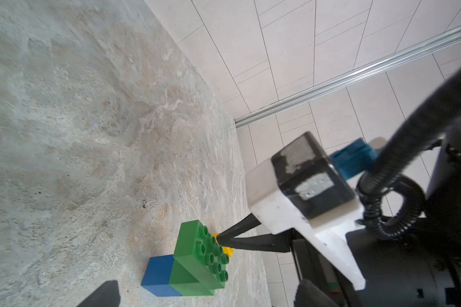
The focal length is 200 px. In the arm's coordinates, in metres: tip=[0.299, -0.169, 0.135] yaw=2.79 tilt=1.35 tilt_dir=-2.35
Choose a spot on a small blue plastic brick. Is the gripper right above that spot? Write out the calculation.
Small blue plastic brick: at (155, 282)
Where the gripper would land: (59, 300)
Error right in the picture ≈ 0.079 m
Error up in the picture ≈ 0.019 m
Picture right, in the arm's axes = (cos(yaw), sin(yaw)) = (cos(2.79), sin(2.79)) = (-0.939, 0.344)
Picture up, in the arm's axes = (-sin(yaw), cos(yaw)) = (-0.344, -0.939)
Move = error right × picture right + error up × picture up = 0.079 × (-0.939, 0.344) + 0.019 × (-0.344, -0.939) = (-0.081, 0.009) m
New position = tip + move = (0.299, -0.169) + (-0.081, 0.009) = (0.218, -0.160) m
Distance to move = √((-0.081)² + 0.009²) = 0.081 m
Lined up (within 0.02 m)? 0.081 ≥ 0.02, so no
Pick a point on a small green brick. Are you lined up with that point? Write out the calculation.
Small green brick: at (200, 255)
Where the gripper would land: (59, 300)
Error right in the picture ≈ 0.051 m
Error up in the picture ≈ 0.029 m
Picture right, in the arm's axes = (cos(yaw), sin(yaw)) = (cos(2.79), sin(2.79)) = (-0.939, 0.344)
Picture up, in the arm's axes = (-sin(yaw), cos(yaw)) = (-0.344, -0.939)
Move = error right × picture right + error up × picture up = 0.051 × (-0.939, 0.344) + 0.029 × (-0.344, -0.939) = (-0.058, -0.010) m
New position = tip + move = (0.299, -0.169) + (-0.058, -0.010) = (0.241, -0.179) m
Distance to move = √((-0.058)² + (-0.010)²) = 0.059 m
Lined up (within 0.02 m)? 0.059 ≥ 0.02, so no
